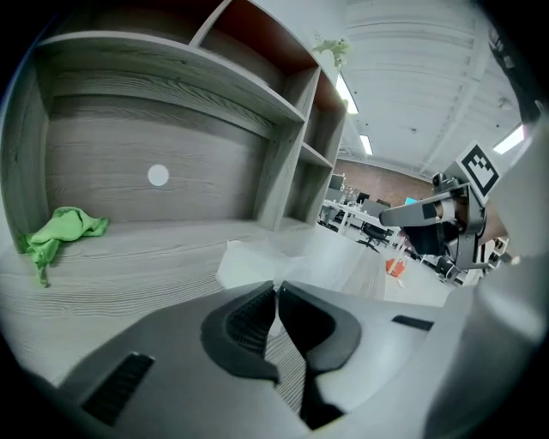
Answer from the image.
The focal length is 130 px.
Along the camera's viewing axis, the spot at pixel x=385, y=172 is 12.1ft out.
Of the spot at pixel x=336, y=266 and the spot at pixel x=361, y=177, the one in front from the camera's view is the spot at pixel x=336, y=266.
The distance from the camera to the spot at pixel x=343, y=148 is 12.9ft.
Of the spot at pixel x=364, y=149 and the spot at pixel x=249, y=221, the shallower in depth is the spot at pixel x=249, y=221.
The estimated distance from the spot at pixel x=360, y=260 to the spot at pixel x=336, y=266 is 0.4ft.
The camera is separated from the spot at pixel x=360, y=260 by 1.2ft.
